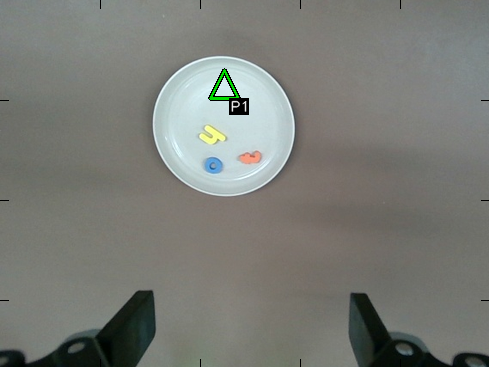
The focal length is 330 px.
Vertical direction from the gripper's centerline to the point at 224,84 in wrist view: Up
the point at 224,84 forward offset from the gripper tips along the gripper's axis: 32.6 cm
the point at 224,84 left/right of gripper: Left
